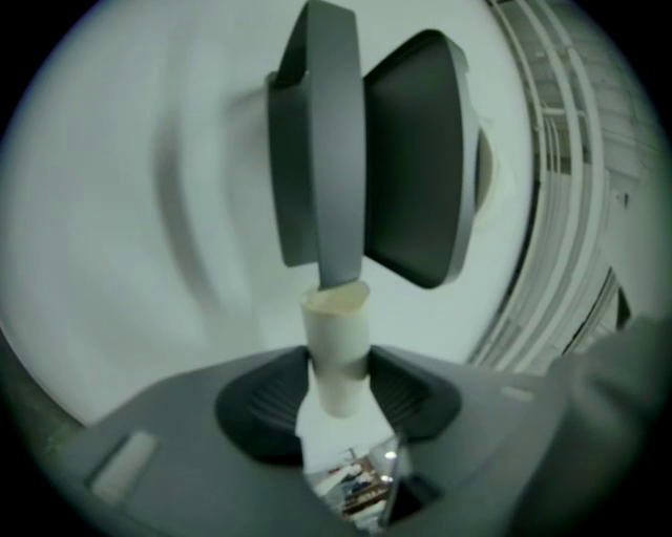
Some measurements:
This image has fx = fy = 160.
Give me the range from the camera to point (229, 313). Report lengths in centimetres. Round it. 13 centimetres
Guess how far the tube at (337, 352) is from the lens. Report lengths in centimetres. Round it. 8 centimetres
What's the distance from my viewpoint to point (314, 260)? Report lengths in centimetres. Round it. 14 centimetres
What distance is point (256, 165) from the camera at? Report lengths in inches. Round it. 4 inches
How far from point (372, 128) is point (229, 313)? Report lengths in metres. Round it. 0.20 metres
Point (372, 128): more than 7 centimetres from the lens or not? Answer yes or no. yes
